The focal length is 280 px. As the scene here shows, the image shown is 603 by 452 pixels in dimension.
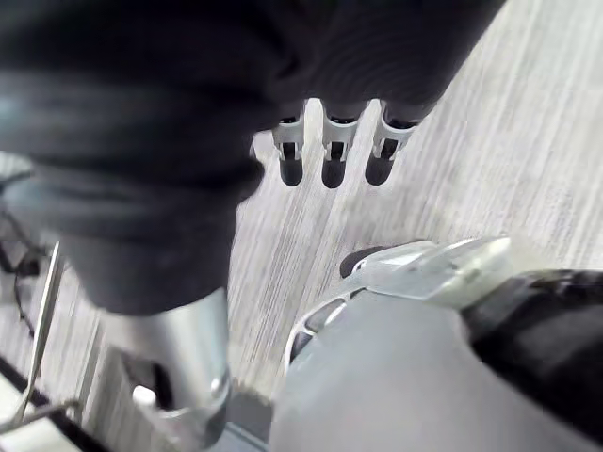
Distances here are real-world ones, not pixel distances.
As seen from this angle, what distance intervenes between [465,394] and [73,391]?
1.117m

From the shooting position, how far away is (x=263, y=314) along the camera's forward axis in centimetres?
67.3

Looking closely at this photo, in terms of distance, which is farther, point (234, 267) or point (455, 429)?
point (234, 267)

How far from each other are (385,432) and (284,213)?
1.998ft

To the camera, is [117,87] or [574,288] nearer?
[117,87]

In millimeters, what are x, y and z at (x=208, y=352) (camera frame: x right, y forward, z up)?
(-22, 75, -31)

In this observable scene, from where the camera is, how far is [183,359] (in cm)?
7.1

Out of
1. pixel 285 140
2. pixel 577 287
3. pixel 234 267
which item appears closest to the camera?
pixel 577 287

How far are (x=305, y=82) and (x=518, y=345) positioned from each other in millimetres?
87

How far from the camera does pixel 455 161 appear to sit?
0.568 metres

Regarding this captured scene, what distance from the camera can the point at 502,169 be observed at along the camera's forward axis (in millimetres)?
541

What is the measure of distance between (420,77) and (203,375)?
9.7 cm

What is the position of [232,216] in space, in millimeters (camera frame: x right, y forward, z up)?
(-14, 64, 5)

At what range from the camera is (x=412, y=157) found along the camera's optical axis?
0.587 m

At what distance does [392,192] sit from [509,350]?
55.5cm

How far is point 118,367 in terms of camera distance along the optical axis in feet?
2.576

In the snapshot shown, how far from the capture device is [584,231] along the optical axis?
0.493 m

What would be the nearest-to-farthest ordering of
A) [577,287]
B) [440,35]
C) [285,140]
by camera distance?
[440,35] < [577,287] < [285,140]

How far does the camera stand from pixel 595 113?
1.603 feet

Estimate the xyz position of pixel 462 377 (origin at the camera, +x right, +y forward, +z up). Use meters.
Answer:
(0.044, 0.074, -0.037)

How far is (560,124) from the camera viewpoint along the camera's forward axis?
1.667 ft

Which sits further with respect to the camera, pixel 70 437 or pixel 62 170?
pixel 70 437

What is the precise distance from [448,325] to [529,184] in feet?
1.957
